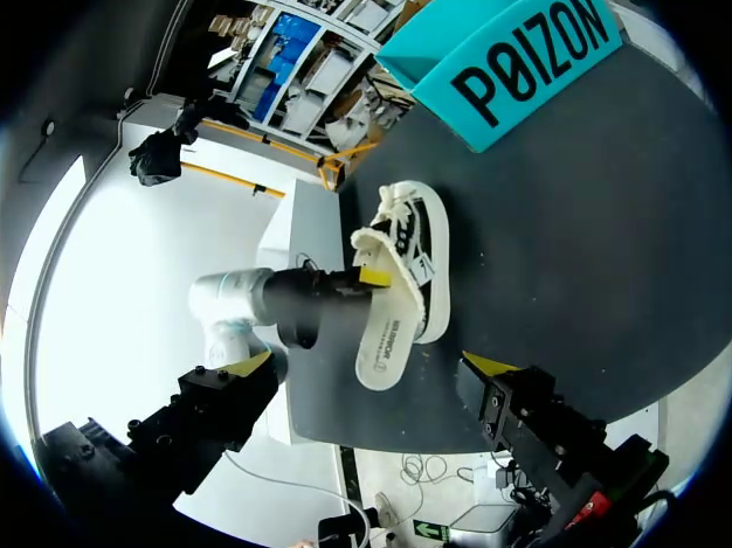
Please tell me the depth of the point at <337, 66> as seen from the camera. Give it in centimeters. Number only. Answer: 142.1
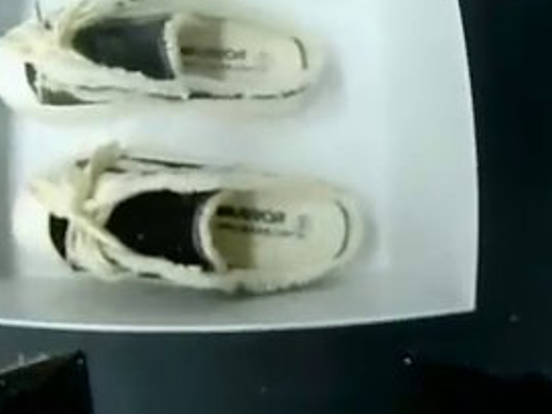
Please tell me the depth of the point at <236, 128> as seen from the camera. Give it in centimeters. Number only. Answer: 34.1
